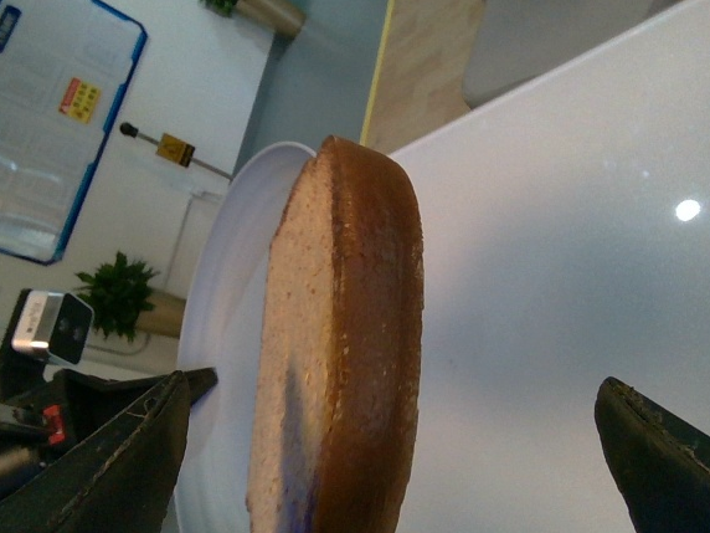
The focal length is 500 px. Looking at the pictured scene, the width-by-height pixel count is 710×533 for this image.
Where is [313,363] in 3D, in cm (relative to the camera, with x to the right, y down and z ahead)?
(-0.9, 2.0, 10.1)

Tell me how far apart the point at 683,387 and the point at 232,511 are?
1.083 feet

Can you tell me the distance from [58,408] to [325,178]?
232 mm

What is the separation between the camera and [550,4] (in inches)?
41.03

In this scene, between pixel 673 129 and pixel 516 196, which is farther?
pixel 516 196

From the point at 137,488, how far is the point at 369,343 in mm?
46

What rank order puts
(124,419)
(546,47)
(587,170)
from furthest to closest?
(546,47) > (587,170) > (124,419)

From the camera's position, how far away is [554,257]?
496mm

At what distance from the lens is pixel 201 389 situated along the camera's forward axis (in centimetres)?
29.2

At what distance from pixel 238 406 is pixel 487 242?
0.384 metres

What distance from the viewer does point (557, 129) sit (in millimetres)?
550

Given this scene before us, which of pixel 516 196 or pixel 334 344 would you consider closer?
pixel 334 344

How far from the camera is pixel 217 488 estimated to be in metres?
0.265

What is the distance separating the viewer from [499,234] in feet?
1.859

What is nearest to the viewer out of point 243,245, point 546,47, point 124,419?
point 124,419

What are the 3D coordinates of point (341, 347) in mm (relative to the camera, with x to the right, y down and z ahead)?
(-2, 15, 90)

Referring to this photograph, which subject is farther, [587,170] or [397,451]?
[587,170]

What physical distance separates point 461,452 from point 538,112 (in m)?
0.395

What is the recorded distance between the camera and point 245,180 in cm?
28.4

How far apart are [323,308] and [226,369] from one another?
21.8cm

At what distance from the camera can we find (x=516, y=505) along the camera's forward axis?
0.432 meters

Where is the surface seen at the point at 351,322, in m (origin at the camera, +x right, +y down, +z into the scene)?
(-0.001, 0.010, 0.092)

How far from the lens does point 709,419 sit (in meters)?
0.344
